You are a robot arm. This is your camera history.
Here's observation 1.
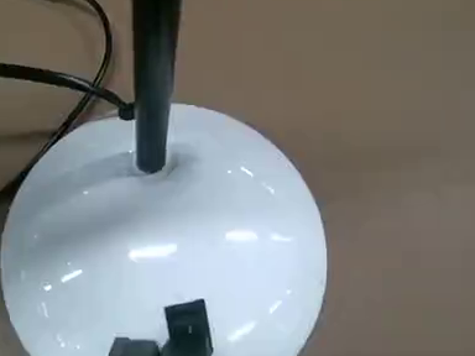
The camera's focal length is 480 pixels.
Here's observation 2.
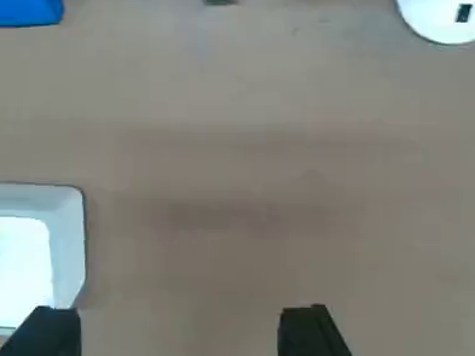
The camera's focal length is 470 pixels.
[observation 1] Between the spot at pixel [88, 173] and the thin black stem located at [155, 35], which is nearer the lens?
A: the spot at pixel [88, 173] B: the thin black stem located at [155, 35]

B: the thin black stem located at [155, 35]

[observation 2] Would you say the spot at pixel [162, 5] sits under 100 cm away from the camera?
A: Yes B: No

A: Yes

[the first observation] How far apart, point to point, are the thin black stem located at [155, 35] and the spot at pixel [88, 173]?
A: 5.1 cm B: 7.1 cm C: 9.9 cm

C: 9.9 cm

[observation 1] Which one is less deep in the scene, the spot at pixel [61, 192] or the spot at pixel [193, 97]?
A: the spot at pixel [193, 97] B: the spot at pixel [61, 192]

B: the spot at pixel [61, 192]

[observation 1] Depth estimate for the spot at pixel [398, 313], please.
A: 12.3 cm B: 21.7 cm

B: 21.7 cm

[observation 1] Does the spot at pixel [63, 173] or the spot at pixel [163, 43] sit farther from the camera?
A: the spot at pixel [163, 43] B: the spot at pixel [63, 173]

B: the spot at pixel [63, 173]

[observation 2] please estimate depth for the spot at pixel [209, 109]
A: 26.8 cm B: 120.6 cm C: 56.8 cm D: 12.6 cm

C: 56.8 cm

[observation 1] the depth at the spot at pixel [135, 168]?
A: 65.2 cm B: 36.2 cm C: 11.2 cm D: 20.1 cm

D: 20.1 cm

